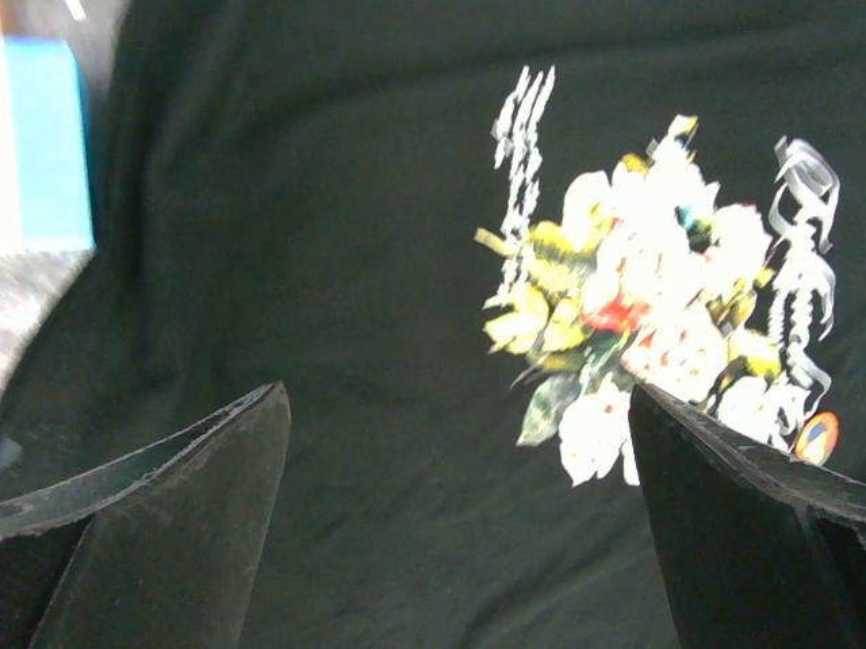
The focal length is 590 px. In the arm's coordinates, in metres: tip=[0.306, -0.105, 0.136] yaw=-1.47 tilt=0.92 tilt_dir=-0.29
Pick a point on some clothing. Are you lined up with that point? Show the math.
Clothing: at (315, 122)
Going straight down, the gripper lands at: (340, 355)
Error right in the picture ≈ -0.009 m
Error up in the picture ≈ 0.098 m
Picture right, in the arm's axes = (cos(yaw), sin(yaw)) = (cos(-1.47), sin(-1.47)) = (0.101, -0.995)
Picture up, in the arm's axes = (-sin(yaw), cos(yaw)) = (0.995, 0.101)
Move = error right × picture right + error up × picture up = -0.009 × (0.101, -0.995) + 0.098 × (0.995, 0.101) = (0.097, 0.019) m
Target = tip + move = (0.306, -0.105) + (0.097, 0.019) = (0.403, -0.086) m
Length of the move = √(0.097² + 0.019²) = 0.099 m
Lined up (within 0.02 m)? 0.099 ≥ 0.02, so no
